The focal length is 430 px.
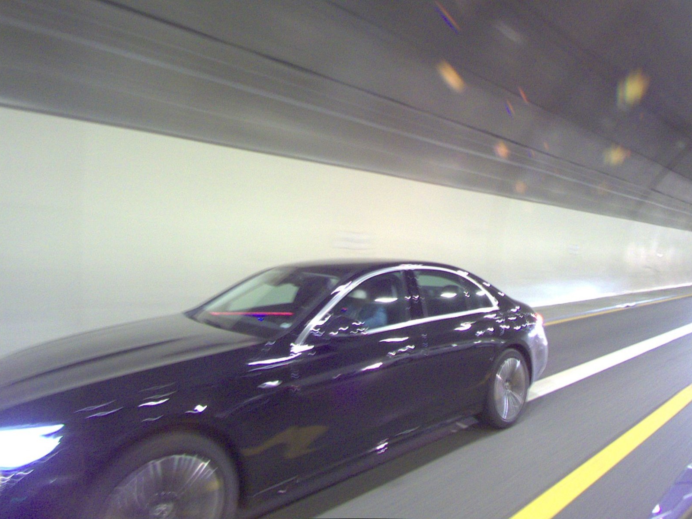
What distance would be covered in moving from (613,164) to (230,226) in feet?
42.6

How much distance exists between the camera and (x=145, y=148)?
585 centimetres

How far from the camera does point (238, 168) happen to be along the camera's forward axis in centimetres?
671

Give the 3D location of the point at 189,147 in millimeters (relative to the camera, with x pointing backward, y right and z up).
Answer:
(-6188, -2238, 1540)

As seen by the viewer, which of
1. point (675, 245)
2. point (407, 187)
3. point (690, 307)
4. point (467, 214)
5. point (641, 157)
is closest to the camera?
point (407, 187)

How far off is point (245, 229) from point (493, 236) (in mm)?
7139

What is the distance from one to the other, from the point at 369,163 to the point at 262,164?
2204mm

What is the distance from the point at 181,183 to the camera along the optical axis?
626 centimetres

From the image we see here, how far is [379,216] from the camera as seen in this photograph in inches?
345

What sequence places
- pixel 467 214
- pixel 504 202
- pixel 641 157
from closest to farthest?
pixel 467 214, pixel 504 202, pixel 641 157

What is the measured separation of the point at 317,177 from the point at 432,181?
9.91ft

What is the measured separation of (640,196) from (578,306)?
7769 millimetres

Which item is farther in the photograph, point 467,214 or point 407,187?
point 467,214

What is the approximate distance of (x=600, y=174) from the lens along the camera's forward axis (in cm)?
1387

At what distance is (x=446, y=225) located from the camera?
10.1 m

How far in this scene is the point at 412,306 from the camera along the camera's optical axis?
487 cm

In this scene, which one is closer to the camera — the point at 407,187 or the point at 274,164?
the point at 274,164

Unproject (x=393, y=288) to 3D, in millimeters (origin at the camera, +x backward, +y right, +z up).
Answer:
(-3551, 393, -231)

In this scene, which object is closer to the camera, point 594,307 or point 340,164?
point 340,164

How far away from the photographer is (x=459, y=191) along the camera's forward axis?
10.1 meters

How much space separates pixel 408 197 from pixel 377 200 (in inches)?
34.6

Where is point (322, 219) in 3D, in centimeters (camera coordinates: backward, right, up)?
(-789, -44, 71)

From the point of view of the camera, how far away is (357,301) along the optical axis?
13.5 ft
